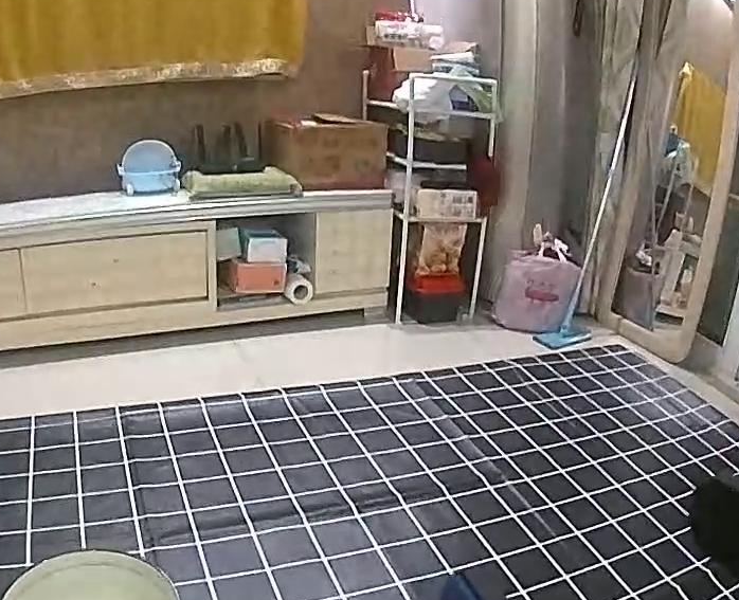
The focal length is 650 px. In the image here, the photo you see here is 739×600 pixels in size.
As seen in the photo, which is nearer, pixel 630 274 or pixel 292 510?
pixel 292 510

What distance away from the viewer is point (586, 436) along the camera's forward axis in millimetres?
658

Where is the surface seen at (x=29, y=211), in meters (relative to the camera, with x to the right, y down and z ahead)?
(-0.944, -0.278, 1.662)

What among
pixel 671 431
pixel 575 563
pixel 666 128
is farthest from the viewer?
pixel 666 128

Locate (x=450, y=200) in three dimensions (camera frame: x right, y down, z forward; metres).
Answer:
(0.269, -0.321, 2.094)

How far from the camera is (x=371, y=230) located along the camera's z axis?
2057 mm

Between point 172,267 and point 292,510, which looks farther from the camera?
point 172,267

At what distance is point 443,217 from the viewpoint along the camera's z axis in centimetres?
210.4

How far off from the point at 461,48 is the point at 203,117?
0.879 metres

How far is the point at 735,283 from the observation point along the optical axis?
1940 millimetres

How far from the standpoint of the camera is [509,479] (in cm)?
56.7

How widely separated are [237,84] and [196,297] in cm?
73.2

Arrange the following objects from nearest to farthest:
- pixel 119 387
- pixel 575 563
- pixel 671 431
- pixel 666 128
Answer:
pixel 575 563
pixel 671 431
pixel 119 387
pixel 666 128

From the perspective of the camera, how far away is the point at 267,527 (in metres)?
0.474

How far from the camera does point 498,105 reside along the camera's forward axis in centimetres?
214.3

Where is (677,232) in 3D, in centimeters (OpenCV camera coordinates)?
(107.8, -25.9, 208.0)

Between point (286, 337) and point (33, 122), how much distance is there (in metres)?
1.026

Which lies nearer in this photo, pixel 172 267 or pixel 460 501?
pixel 460 501

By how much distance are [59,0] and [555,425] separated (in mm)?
1794

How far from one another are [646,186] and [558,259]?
0.441 meters

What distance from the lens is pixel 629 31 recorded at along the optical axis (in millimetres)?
1997

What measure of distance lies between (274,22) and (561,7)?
99.3 centimetres

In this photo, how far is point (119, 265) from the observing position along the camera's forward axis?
171.2 cm
